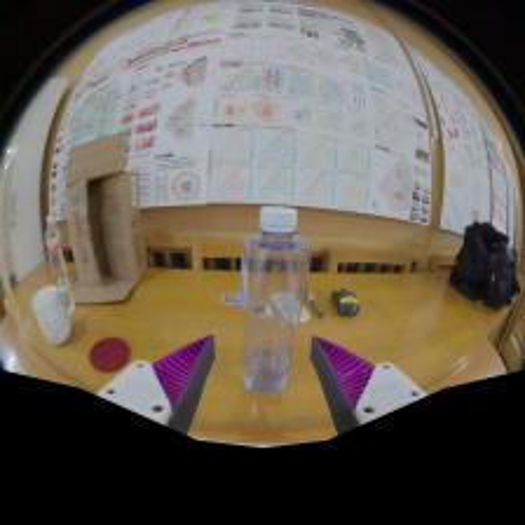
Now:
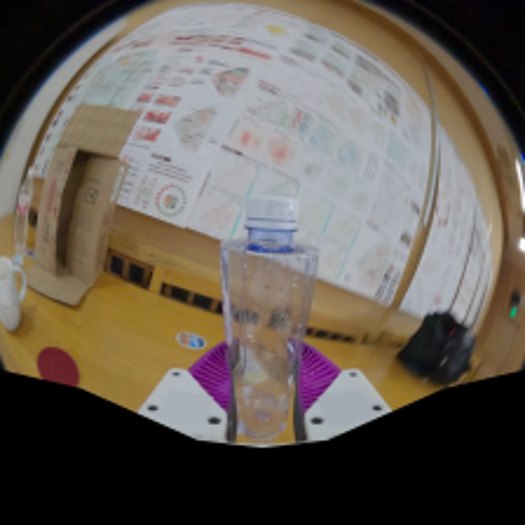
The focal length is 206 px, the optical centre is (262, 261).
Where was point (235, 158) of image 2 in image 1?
[228, 130]
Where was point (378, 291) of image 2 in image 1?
[412, 213]
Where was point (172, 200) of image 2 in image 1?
[187, 185]
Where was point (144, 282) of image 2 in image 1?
[187, 264]
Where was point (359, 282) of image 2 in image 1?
[390, 207]
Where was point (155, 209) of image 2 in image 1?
[176, 198]
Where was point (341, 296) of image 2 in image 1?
[376, 225]
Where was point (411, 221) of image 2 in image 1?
[420, 136]
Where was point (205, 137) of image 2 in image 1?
[194, 124]
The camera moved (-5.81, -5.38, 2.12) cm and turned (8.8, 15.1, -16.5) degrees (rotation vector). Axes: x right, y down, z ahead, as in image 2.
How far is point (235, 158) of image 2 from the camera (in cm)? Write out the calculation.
Same point in image 1: (228, 130)
Lens distortion: too large to triangulate
Depth ≈ 49.2 cm
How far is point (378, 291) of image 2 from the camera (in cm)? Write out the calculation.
Same point in image 1: (412, 213)
Lens distortion: too large to triangulate
Depth ≈ 70.8 cm
